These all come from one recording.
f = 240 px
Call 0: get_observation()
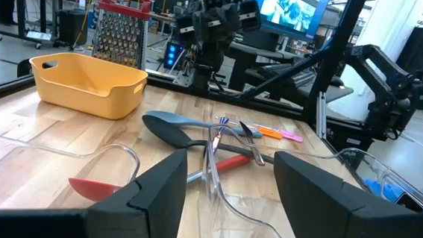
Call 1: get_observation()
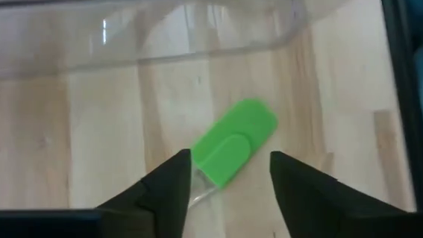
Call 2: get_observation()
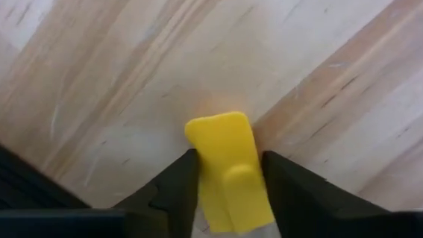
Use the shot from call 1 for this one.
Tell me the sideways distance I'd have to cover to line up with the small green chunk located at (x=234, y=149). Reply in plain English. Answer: Measured sideways from the fingers, the position of the small green chunk located at (x=234, y=149) is 0.7cm to the right.
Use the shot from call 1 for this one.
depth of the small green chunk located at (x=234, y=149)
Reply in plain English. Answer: The camera is separated from the small green chunk located at (x=234, y=149) by 16.4cm.
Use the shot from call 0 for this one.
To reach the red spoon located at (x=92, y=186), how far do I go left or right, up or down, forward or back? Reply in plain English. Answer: In the end effector's own frame, reaching the red spoon located at (x=92, y=186) takes a move of 14.8cm to the left, 11.7cm down and 14.1cm forward.
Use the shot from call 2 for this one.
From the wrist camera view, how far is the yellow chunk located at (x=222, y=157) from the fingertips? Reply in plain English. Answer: The gap between the jaw tips and the yellow chunk located at (x=222, y=157) is about 1.4cm.
